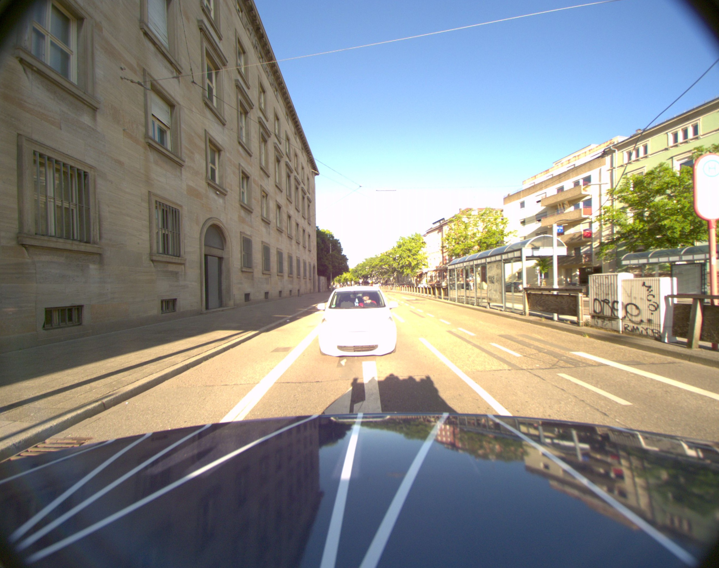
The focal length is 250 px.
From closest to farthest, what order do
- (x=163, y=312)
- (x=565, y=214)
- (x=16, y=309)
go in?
(x=16, y=309), (x=163, y=312), (x=565, y=214)

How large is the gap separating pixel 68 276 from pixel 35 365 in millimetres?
2534

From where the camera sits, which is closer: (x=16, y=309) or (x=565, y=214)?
(x=16, y=309)

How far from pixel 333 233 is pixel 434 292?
1728 inches

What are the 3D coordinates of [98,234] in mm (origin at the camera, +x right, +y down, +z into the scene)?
(-7460, -1485, 7168)

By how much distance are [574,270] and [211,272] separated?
3986 cm

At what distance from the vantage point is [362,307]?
6.93 m

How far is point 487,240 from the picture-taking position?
42026 mm

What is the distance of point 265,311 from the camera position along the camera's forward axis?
14.6 meters

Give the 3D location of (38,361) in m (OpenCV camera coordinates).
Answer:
(-6.66, 1.54, 5.22)

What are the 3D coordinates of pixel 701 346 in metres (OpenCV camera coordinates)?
(6.20, 1.09, 4.59)

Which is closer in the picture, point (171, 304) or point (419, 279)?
point (171, 304)

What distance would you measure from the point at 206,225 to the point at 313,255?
26750 mm

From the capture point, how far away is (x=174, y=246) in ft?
33.3

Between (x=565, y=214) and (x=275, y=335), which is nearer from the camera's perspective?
(x=275, y=335)

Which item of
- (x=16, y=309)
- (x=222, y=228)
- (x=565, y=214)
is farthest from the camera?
(x=565, y=214)

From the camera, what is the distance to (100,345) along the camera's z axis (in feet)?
21.4

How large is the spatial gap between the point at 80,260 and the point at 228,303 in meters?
7.61

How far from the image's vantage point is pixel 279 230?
73.6 ft

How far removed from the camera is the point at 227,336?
311 inches

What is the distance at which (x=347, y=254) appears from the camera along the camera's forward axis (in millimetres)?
61780

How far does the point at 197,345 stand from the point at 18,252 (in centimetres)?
403

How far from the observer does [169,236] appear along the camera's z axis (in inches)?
399
